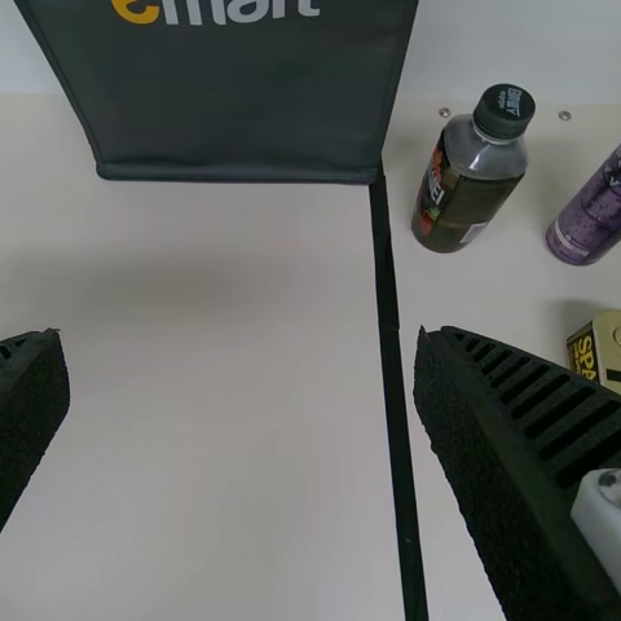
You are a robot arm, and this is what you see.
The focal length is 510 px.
Moving sideways at a steady speed, the bottle @ 476,168 would exit the picture quickest by heading which way, left or right? Return JSON.
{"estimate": "right"}
If the image were rotated 180 degrees, which side would the bottle @ 476,168 be on, left or right? Return JSON.
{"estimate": "left"}
